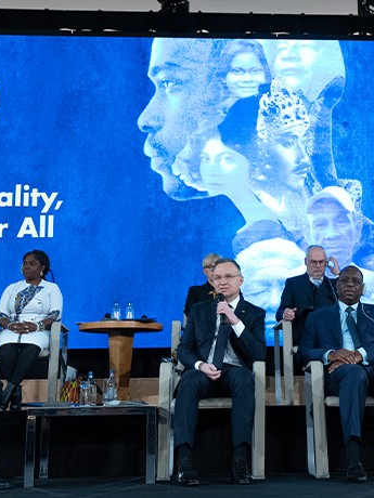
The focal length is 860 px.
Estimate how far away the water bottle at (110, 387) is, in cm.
425.4
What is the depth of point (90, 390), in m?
4.301
